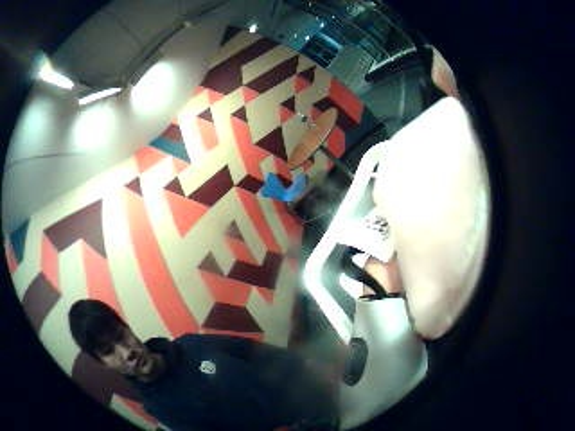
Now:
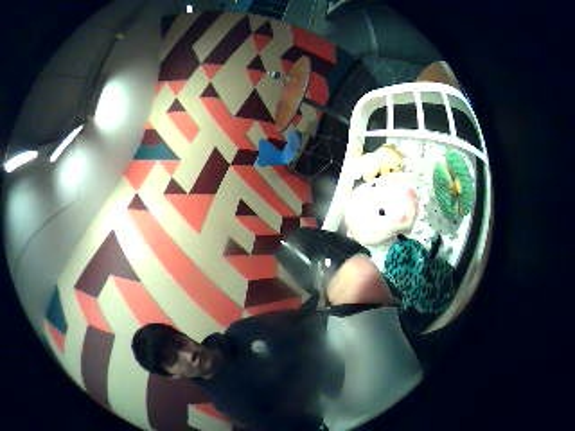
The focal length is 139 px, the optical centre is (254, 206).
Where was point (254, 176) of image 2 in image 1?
[253, 204]
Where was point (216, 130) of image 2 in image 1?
[233, 150]
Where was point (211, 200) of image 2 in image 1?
[204, 211]
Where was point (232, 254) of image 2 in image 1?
[207, 269]
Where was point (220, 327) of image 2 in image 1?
[169, 335]
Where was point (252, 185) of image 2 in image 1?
[248, 211]
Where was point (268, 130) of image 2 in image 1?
[280, 166]
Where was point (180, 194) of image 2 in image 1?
[178, 195]
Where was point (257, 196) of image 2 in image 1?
[250, 223]
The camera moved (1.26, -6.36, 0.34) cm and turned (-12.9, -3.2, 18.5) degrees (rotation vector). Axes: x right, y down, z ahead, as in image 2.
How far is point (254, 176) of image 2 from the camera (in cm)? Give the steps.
Same point in image 1: (253, 204)
Lens distortion: small
With the camera's turn undone = (253, 204) rotated by (12.9, 3.2, -18.5) degrees = (255, 172)
Shift in y = 172 - 176 = -4 px, too small to triangulate
Estimated depth ≈ 209.1 cm
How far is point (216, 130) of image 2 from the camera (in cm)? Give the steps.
Same point in image 1: (233, 150)
Lens distortion: too large to triangulate
Estimated depth ≈ 200.4 cm
